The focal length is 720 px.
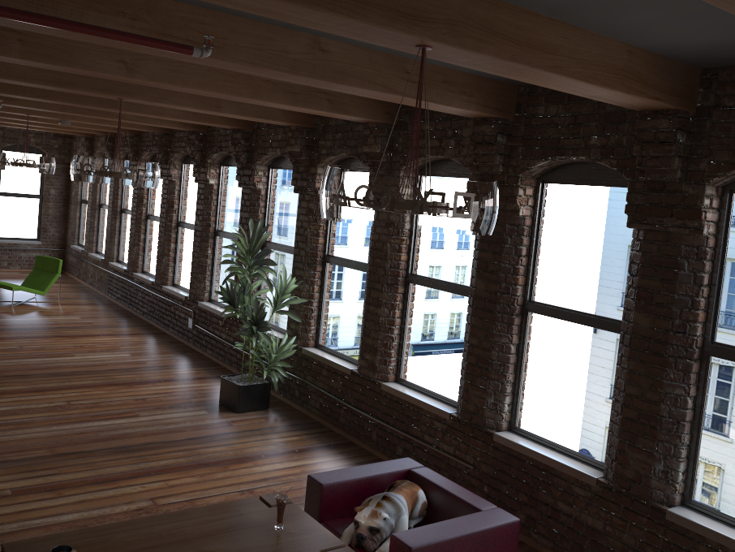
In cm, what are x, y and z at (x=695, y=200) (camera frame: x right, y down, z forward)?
(198, -45, 433)

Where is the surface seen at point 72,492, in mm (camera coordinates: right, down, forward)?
(-2226, 1629, 5491)

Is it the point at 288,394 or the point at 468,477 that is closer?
the point at 468,477

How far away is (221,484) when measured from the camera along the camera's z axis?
19.4 feet

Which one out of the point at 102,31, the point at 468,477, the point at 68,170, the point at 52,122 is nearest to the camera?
the point at 102,31

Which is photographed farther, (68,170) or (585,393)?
(68,170)

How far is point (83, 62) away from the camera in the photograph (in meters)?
4.98

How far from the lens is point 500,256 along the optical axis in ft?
18.6

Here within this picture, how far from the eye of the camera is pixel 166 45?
3.26 m

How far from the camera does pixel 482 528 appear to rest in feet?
13.8

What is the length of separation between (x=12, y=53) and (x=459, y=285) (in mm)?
3877

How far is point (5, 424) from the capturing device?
6.73 meters

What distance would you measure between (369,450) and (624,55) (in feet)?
14.6

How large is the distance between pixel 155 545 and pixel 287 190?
5.57m

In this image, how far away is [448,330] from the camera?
6.39 meters

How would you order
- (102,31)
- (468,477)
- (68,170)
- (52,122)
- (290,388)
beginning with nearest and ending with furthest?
1. (102,31)
2. (468,477)
3. (290,388)
4. (52,122)
5. (68,170)

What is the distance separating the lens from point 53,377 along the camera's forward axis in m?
8.38

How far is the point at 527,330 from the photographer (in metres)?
5.66

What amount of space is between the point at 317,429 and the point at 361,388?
743 mm

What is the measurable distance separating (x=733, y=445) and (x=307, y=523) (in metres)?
2.57

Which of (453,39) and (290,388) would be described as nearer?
(453,39)

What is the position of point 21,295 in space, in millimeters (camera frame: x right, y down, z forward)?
(-6415, 351, 13312)

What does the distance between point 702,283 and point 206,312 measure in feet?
23.7
